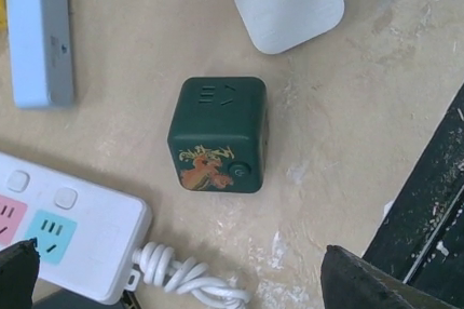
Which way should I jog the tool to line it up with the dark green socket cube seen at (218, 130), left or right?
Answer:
right
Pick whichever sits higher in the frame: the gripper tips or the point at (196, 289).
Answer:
the gripper tips
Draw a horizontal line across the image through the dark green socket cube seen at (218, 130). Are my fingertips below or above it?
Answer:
below
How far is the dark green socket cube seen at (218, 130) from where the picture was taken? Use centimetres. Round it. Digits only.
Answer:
28
